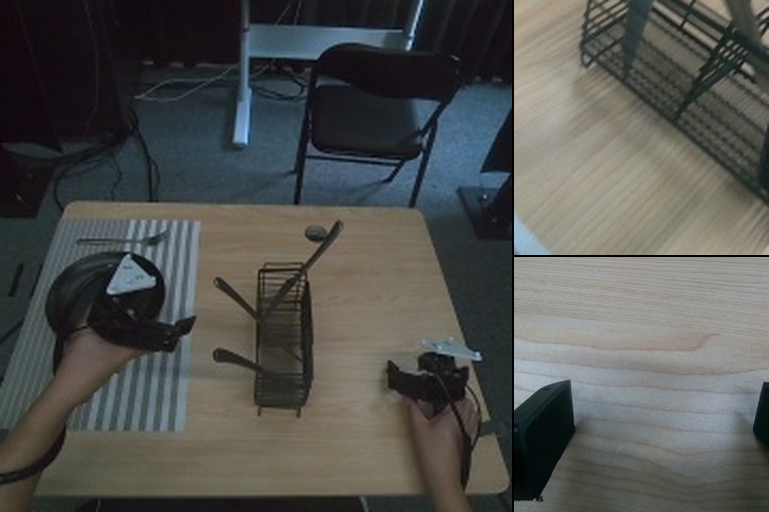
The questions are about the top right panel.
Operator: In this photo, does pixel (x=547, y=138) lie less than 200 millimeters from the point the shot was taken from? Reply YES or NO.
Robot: NO.
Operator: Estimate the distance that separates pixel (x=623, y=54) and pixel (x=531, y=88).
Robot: About 79 millimeters, straight-line.
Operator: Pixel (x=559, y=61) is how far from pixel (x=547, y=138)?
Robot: approx 77 millimeters
